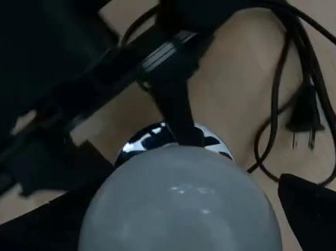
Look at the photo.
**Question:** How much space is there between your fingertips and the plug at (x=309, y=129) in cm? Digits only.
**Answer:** 13.8

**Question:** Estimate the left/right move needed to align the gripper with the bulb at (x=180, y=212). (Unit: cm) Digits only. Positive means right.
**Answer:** -0.9

